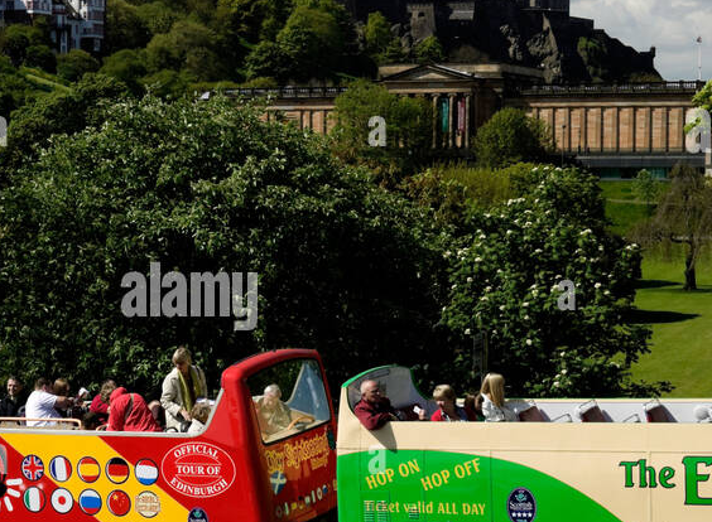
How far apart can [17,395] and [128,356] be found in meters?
10.4

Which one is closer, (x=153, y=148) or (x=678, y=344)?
(x=153, y=148)

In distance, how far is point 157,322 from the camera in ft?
112

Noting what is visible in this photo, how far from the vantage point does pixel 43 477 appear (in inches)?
634

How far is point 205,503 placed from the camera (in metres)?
15.3

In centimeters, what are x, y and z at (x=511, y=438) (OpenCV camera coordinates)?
(154, 177, 1463)

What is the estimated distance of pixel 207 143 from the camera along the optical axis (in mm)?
34892

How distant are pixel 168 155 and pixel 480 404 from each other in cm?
1833

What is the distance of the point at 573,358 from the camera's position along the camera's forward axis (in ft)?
108

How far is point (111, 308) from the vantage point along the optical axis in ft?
112

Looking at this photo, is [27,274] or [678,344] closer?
[27,274]

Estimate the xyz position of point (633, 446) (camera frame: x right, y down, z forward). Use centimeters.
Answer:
(265, 180, 1429)

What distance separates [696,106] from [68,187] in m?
15.0

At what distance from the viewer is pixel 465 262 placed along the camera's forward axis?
1395 inches

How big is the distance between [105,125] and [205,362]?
7.08 metres

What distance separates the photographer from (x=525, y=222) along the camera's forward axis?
117 ft

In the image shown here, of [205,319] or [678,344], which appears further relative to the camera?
[678,344]

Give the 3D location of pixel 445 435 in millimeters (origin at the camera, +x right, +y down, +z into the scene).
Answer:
(898, 1777, 14866)

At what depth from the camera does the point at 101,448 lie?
15.9m

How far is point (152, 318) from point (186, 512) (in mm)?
19039

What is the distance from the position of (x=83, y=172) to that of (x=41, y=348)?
4493 mm
